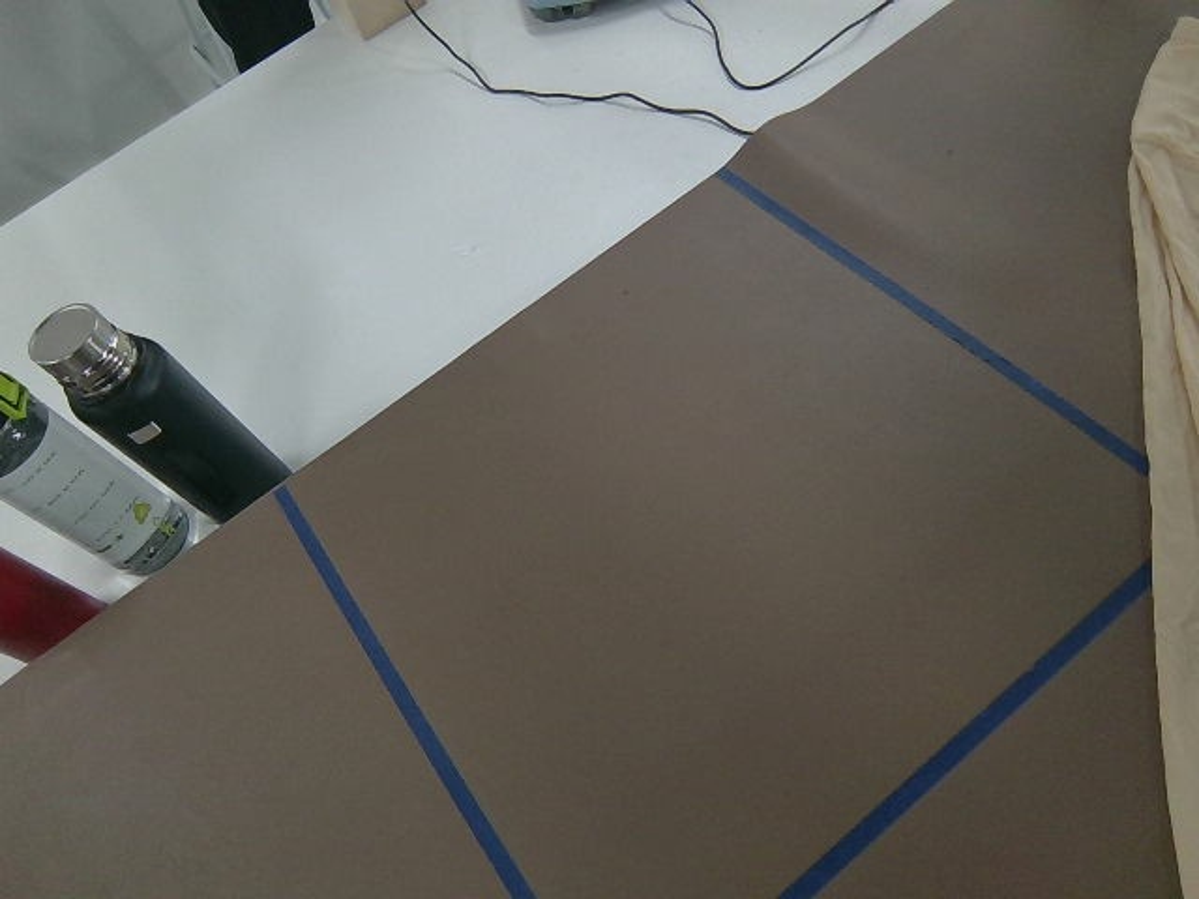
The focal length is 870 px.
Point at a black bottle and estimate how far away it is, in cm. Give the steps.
Position in the image: (126, 388)
Edges: (118, 448), (188, 375)
Size in the image = √((188 − 118)² + (448 − 375)²) = 101 px
Physical size ≈ 6.5 cm
Depth = focal length × physical size ÷ size in the image = 870 × 6.5 ÷ 101 = 56.0 cm
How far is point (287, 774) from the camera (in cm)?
49.4
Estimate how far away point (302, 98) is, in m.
1.028
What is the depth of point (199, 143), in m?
1.026
